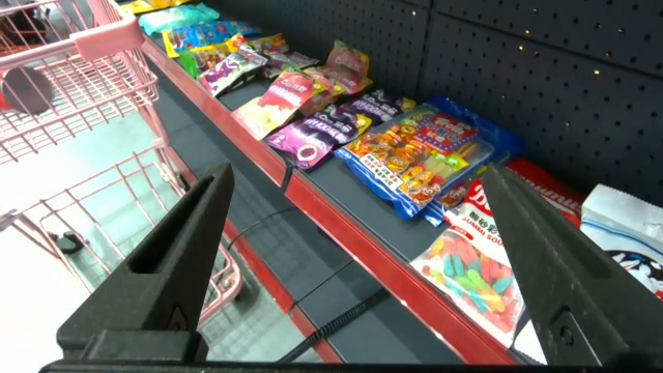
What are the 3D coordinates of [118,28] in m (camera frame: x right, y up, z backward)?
(-0.251, 0.187, -0.400)

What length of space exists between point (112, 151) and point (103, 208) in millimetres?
339

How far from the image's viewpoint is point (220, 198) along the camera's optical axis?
0.114 meters

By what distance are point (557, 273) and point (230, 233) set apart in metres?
0.984

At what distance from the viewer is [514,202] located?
10.8cm

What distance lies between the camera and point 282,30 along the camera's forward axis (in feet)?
3.008

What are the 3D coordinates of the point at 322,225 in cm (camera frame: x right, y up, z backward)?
(-1.4, -5.6, -50.2)

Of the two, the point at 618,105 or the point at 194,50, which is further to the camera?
the point at 194,50

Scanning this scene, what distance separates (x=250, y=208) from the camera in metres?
1.033

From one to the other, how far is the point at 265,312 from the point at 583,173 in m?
0.766

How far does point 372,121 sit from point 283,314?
0.577 meters

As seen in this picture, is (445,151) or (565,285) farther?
(445,151)

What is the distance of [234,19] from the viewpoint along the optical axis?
1.050m

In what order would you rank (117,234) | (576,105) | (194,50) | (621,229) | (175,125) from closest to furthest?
(621,229), (576,105), (194,50), (117,234), (175,125)

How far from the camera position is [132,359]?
6.1cm

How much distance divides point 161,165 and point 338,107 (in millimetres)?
802

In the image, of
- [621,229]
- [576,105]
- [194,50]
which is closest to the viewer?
[621,229]

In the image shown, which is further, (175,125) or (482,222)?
(175,125)

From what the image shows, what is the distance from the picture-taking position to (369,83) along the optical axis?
27.71 inches

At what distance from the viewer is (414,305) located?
16.02 inches

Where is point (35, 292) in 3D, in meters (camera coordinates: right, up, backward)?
(-0.864, -0.307, -0.993)

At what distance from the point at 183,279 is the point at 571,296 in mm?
94

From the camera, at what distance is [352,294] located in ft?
2.730
